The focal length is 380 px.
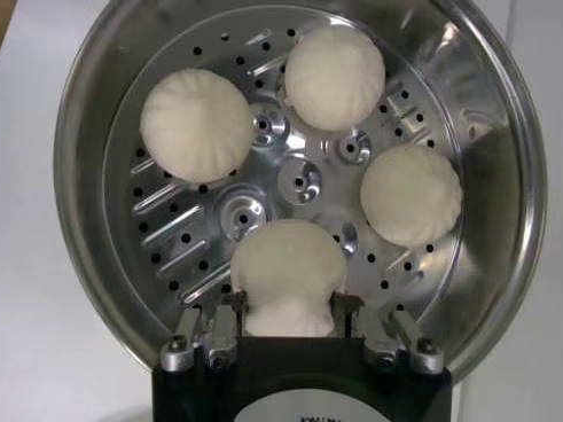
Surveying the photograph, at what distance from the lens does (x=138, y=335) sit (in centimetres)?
19.8

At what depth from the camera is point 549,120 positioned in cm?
52.1

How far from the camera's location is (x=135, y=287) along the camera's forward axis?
24.2 centimetres

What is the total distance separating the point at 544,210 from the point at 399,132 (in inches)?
4.73

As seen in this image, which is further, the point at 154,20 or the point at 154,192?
the point at 154,192

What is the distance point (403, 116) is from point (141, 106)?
20.7 cm

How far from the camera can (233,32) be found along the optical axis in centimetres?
29.0

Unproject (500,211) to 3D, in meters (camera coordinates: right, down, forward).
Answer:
(0.148, 0.000, 0.257)

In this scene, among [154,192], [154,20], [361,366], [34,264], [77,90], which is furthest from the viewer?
[34,264]

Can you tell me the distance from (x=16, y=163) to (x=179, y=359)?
1.166ft

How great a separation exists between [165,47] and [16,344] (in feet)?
1.055

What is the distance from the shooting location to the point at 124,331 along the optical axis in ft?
0.625

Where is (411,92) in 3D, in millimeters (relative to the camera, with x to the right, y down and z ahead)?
(108, -99, 317)

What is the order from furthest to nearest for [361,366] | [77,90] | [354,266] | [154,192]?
[354,266] → [154,192] → [77,90] → [361,366]

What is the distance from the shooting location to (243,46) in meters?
0.291

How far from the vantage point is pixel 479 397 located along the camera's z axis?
1.471ft

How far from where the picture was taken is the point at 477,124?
27.9cm

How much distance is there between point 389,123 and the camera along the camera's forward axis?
311 millimetres

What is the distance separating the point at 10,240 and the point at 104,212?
21.1 cm

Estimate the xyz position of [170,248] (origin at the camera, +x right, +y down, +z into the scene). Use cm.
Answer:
(-7.8, 2.6, 26.2)

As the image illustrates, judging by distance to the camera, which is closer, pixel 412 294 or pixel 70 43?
pixel 412 294

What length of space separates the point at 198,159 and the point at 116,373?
0.266 meters

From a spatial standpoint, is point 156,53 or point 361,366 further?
point 156,53
